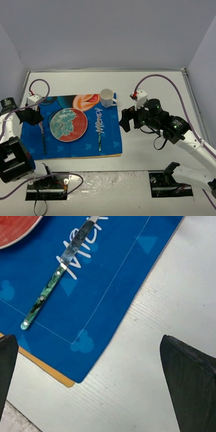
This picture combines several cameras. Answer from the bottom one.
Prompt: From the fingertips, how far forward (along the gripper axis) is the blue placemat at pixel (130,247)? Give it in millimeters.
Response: about 233 millimeters

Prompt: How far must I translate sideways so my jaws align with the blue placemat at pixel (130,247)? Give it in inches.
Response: right: 2.6 inches

